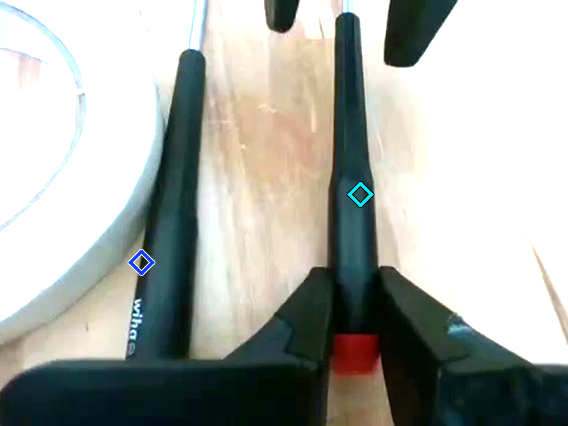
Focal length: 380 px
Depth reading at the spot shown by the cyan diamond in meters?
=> 0.11 m, roughly.
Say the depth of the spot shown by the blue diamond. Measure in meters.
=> The spot shown by the blue diamond sits about 0.10 m away.
